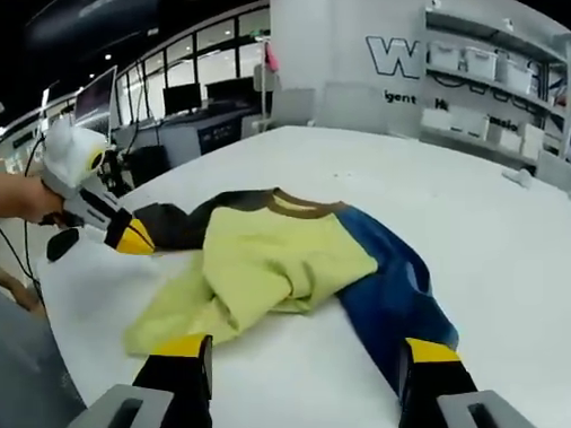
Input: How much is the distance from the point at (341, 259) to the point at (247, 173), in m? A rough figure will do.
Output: About 0.38 m
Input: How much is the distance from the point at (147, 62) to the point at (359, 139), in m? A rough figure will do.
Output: About 6.05 m
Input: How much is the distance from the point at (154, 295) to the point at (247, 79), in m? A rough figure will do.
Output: About 3.48 m
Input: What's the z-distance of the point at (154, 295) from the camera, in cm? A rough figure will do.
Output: About 25 cm
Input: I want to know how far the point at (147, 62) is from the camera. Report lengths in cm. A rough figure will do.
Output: About 422 cm
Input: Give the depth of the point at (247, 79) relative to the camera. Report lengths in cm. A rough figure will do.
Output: About 304 cm
